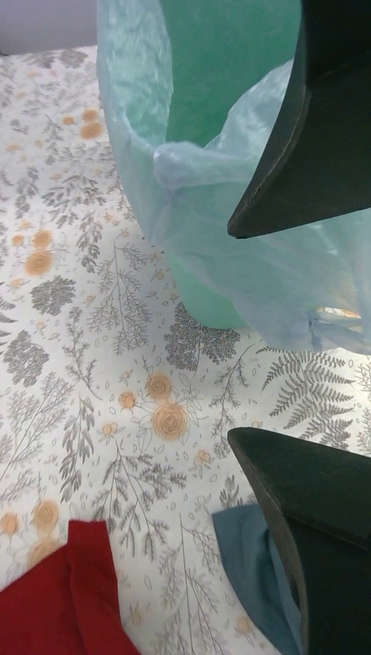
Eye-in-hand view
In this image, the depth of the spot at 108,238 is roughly 46.9 cm.
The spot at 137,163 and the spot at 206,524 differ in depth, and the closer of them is the spot at 137,163.
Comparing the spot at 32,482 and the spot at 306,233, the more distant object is the spot at 32,482.
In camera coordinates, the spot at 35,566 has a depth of 31.9 cm.
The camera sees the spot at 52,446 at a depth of 36.8 cm.
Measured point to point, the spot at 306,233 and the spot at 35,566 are 38.2 cm apart.
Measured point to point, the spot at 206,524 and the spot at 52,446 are 18.5 cm apart.
